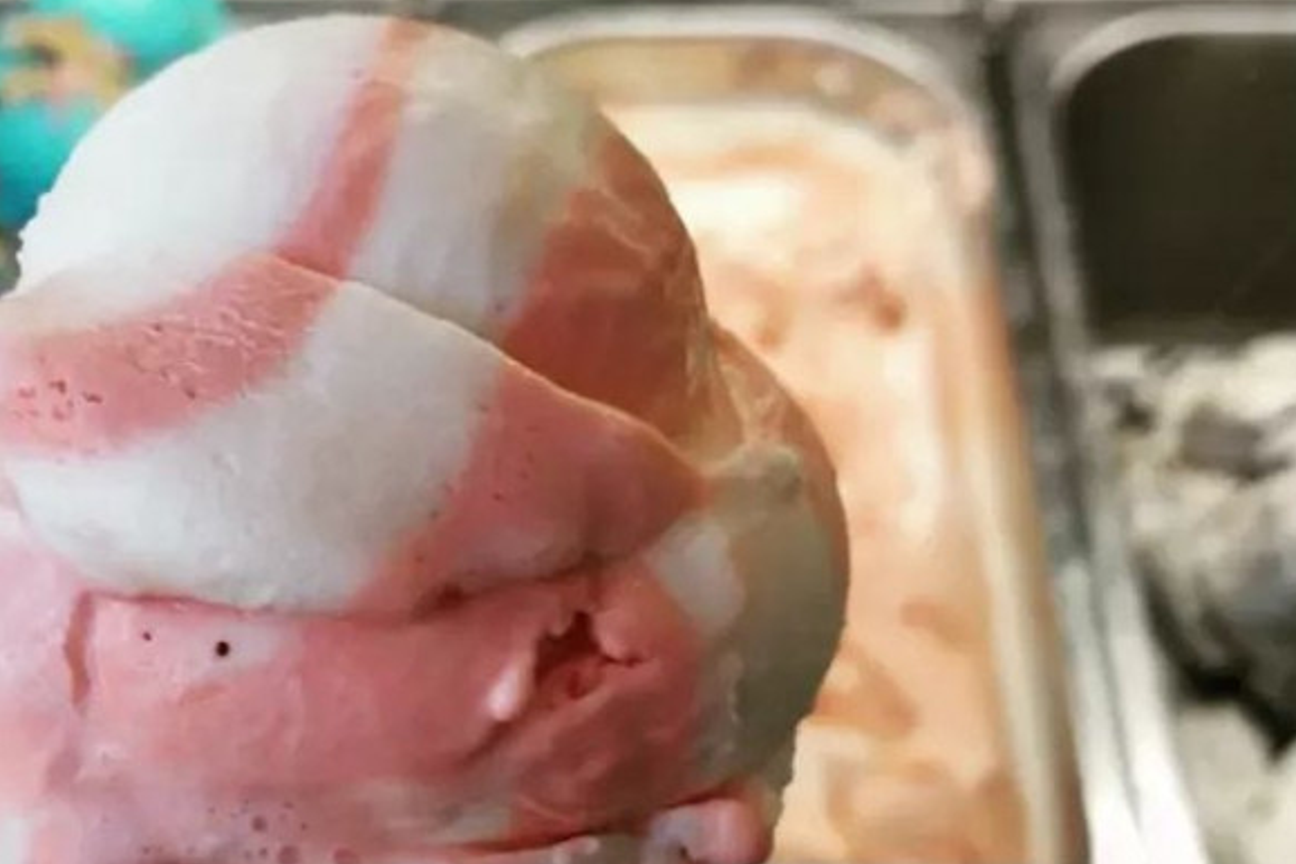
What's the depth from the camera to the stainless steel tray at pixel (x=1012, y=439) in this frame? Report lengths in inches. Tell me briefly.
26.7 inches.

